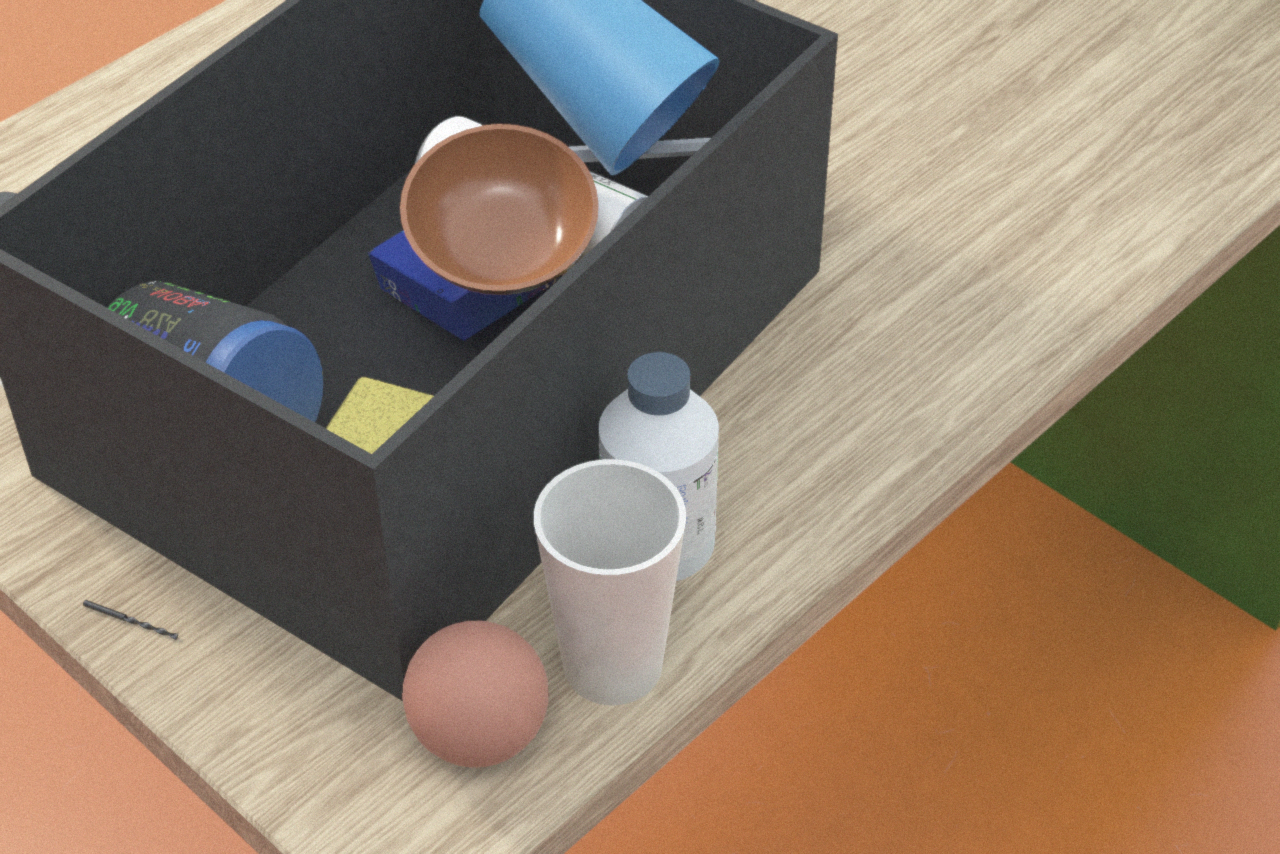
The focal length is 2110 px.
- sensor-to-ball near (475, 693) distance: 37.7 in
- the cup near (611, 603) to the bowl near (499, 208) straight line: 10.0 in
- larger camera distance the cup near (611, 603) or the bowl near (499, 208): the bowl
